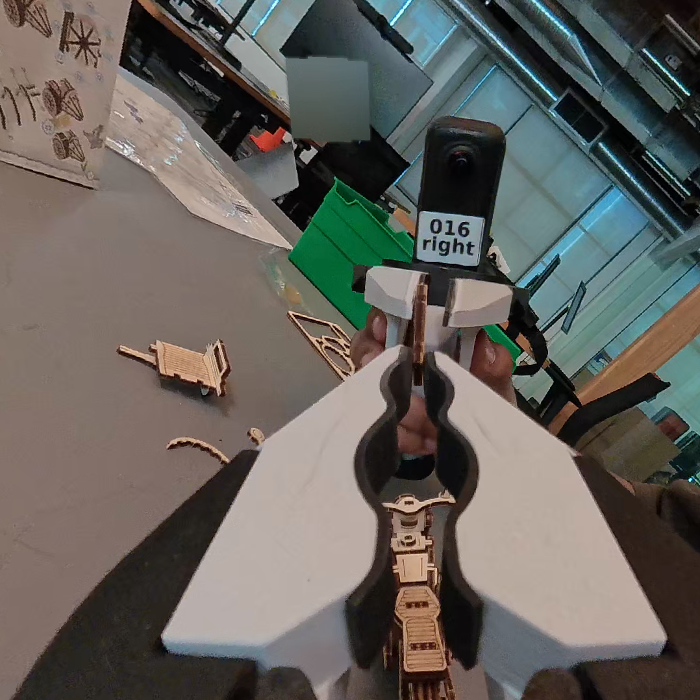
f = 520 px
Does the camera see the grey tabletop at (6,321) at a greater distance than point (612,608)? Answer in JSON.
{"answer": true}
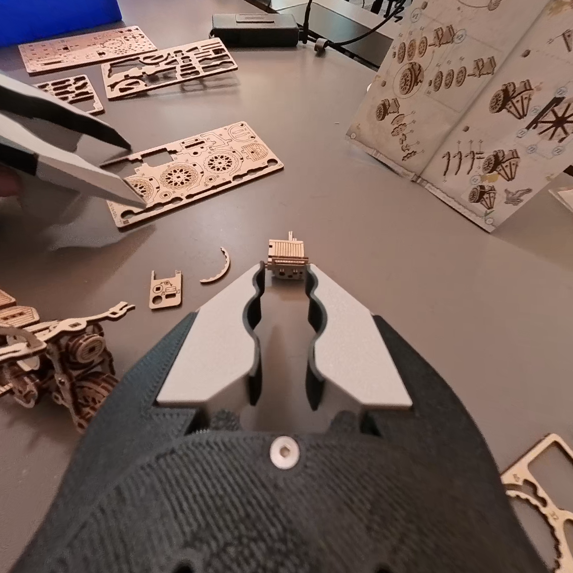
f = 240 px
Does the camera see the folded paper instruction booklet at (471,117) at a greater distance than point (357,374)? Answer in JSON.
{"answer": true}
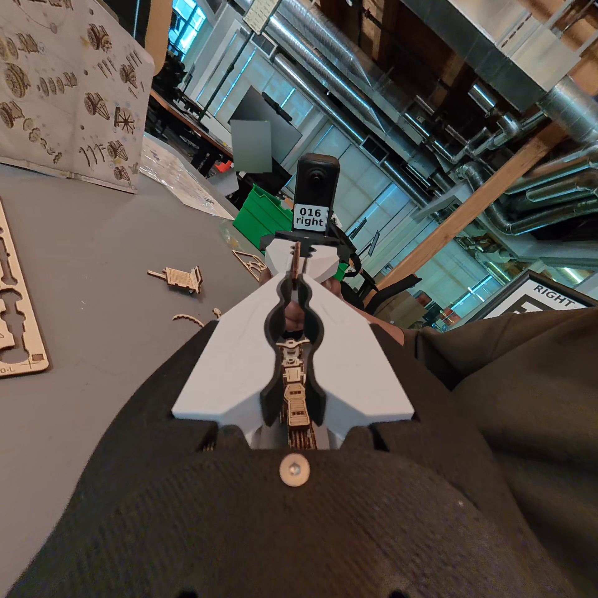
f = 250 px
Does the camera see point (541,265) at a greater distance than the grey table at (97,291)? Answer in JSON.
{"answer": true}
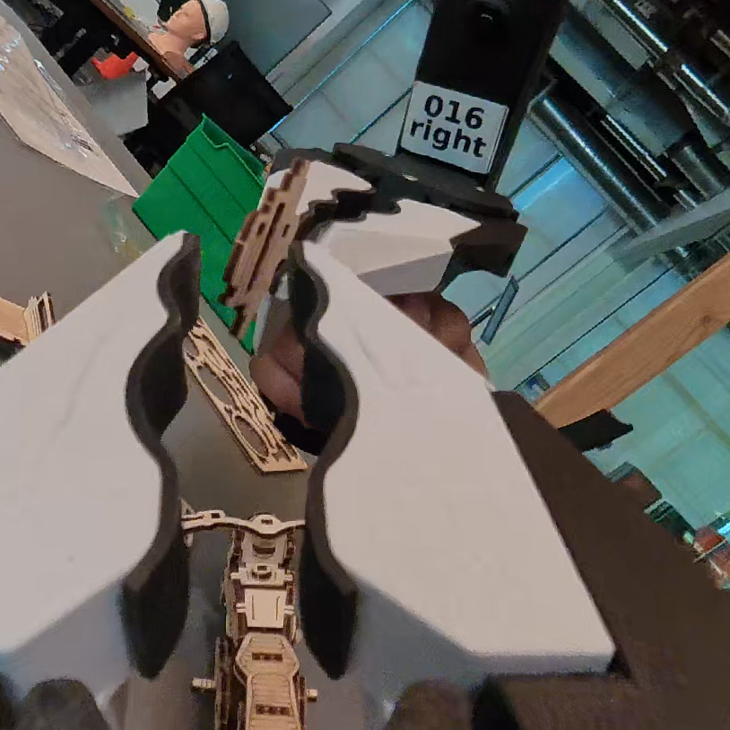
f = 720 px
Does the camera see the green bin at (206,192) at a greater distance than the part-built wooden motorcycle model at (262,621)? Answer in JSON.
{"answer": true}
